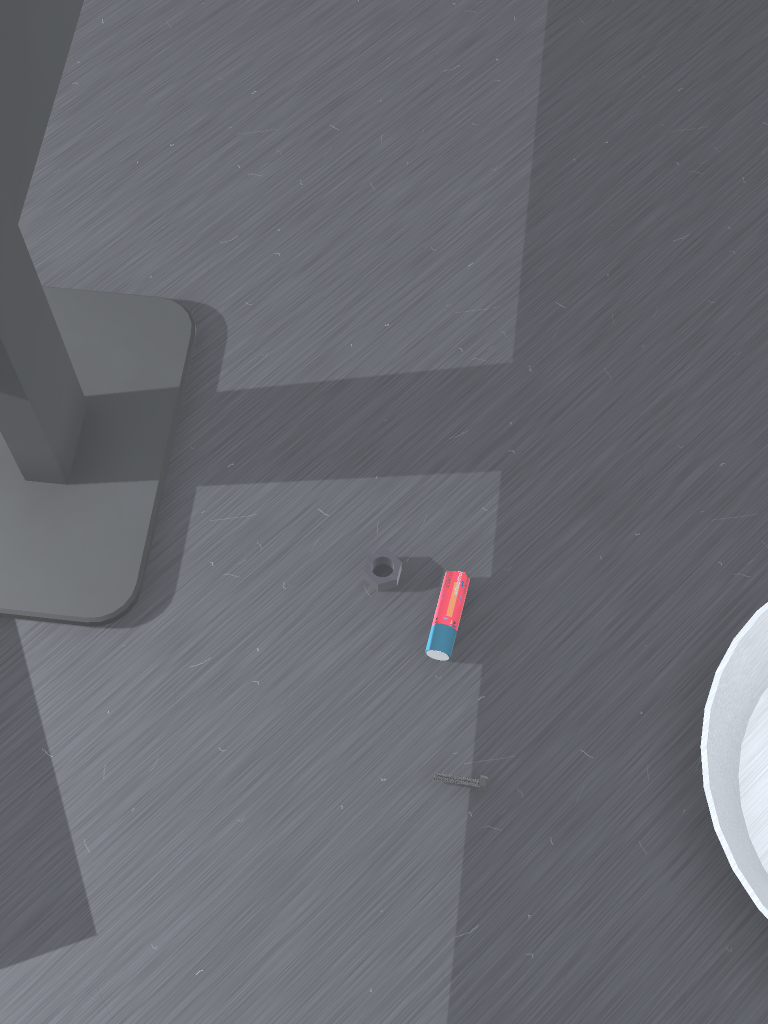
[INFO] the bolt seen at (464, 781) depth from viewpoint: 76.2 centimeters
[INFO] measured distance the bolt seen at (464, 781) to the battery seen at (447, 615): 9.1 centimeters
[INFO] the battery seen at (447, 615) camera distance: 79.5 centimeters
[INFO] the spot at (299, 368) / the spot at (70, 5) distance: 24.8 centimeters
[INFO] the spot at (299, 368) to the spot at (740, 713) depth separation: 11.9 centimeters
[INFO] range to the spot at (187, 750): 77.7 centimeters
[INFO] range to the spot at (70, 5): 84.1 centimeters
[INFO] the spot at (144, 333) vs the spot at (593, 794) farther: the spot at (144, 333)
